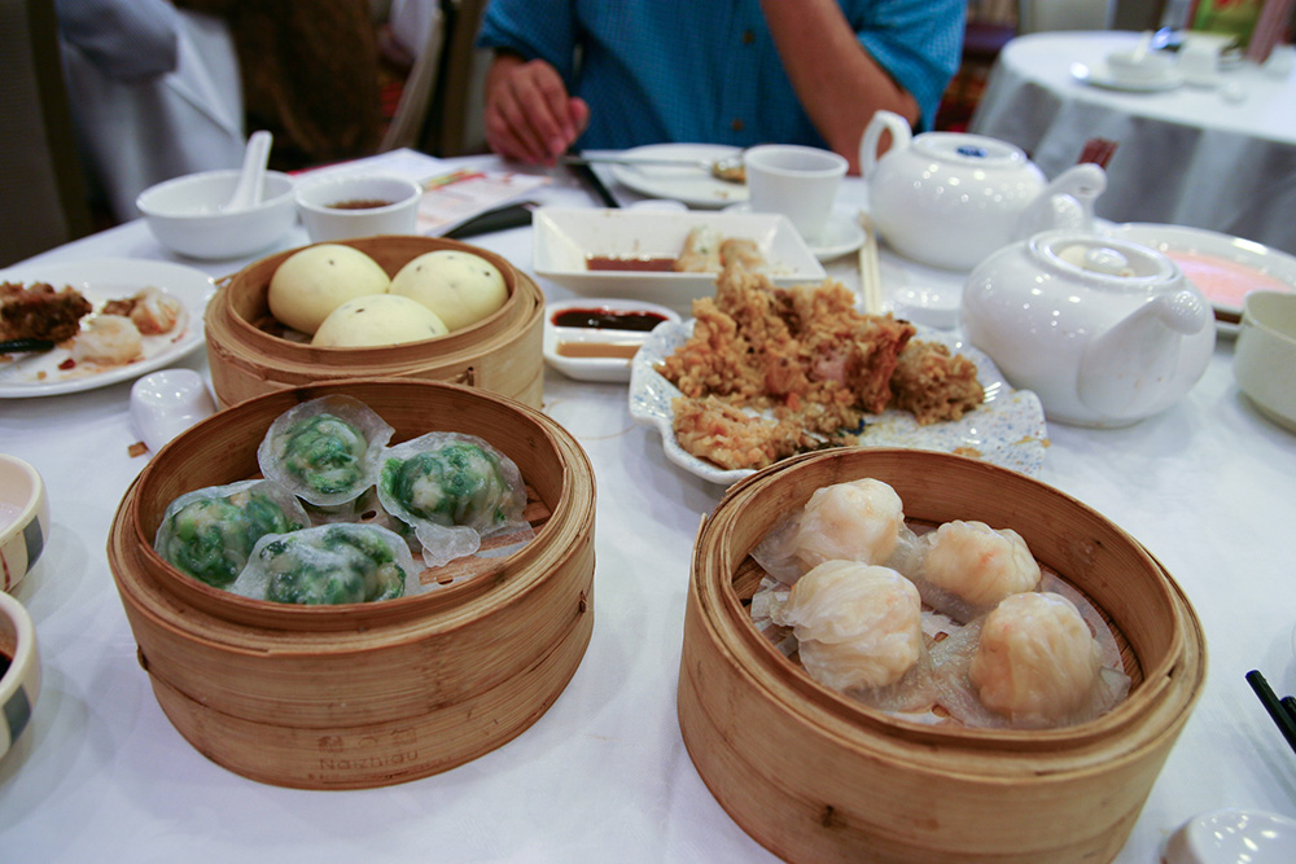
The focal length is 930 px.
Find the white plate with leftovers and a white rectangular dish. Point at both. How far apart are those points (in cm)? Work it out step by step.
White plate with leftovers: at (968, 437), depth ≈ 46.9 cm
White rectangular dish: at (656, 241), depth ≈ 65.6 cm
Offset in the image plane ≈ 20.8 cm
Depth offset = 65.6 - 46.9 = 18.7 cm
Distance = √(offset in the image plane² + depth offset²) = √(20.8² + 18.7²) = 28.0 cm
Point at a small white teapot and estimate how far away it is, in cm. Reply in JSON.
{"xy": [1090, 327], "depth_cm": 47.6}
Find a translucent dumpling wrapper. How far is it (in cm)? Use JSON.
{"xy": [1032, 666], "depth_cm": 30.2}
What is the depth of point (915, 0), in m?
0.833
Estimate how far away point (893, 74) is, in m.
0.847
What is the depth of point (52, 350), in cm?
50.4
